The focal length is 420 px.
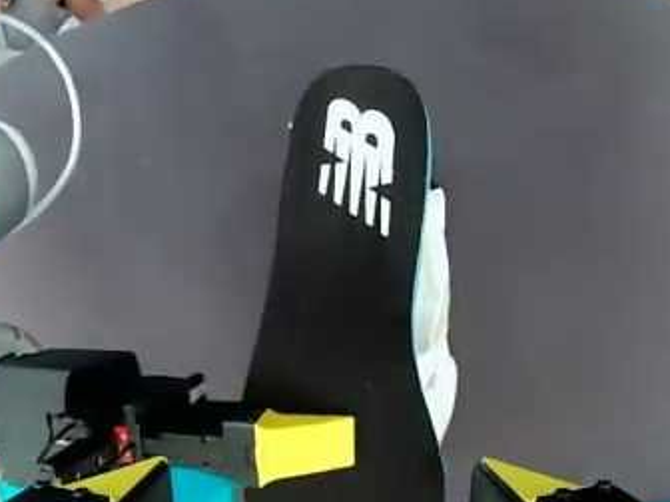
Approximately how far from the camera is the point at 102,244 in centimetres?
49.5

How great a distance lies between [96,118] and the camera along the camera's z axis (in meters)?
0.50

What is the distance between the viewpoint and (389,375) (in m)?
0.16

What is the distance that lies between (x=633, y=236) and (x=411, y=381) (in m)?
0.35

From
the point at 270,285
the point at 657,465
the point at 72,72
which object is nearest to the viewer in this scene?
the point at 270,285

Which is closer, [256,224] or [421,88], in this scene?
[421,88]

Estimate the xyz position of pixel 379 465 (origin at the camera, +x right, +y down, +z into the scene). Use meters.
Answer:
(0.019, 0.085, 0.153)

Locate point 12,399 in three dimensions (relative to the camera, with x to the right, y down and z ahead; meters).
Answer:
(-0.152, 0.064, 0.147)

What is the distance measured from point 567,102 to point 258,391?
404 millimetres

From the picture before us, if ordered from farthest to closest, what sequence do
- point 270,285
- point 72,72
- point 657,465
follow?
point 72,72, point 657,465, point 270,285

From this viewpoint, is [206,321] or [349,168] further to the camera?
[206,321]

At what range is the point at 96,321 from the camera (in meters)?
0.50

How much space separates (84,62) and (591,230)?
2.261 ft

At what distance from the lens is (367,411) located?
156mm

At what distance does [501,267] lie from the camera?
1.284ft

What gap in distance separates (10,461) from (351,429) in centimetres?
17.2

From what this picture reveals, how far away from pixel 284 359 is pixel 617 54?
468 mm

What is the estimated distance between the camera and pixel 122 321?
0.49 metres

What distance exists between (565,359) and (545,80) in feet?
0.95

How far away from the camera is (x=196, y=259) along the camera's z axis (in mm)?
463

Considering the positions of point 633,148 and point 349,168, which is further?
point 633,148

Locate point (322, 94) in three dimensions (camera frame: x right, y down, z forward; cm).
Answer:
(-0.5, -6.9, 17.6)

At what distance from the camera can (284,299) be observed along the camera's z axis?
0.17 meters
